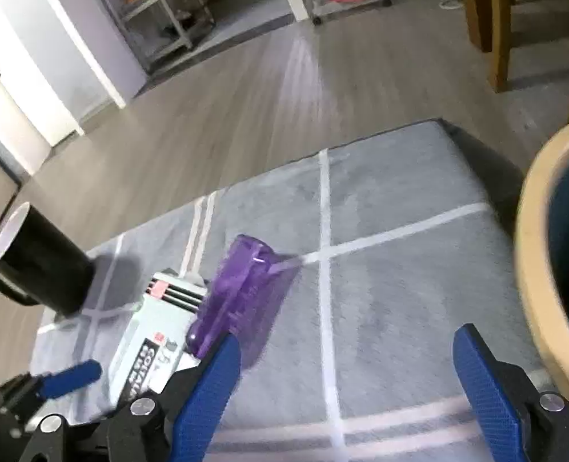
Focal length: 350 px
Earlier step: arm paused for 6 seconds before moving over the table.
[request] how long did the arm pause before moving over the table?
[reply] 6 seconds
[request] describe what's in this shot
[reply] A wrist-camera view of a grey surface with pale stripes, with a purple cylindrical object beside a white box-like item, a black mug on the left, part of a round wood-rimmed object on the right, and open gripper jaws at the bottom.
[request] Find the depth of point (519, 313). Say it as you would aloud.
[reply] Fifteen centimetres.
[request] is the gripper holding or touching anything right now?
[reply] No, the jaws are open and don't appear to be holding anything.
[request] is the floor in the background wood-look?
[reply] Yes, it looks like wood planks.
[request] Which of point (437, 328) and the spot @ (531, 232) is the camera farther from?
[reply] Point (437, 328).
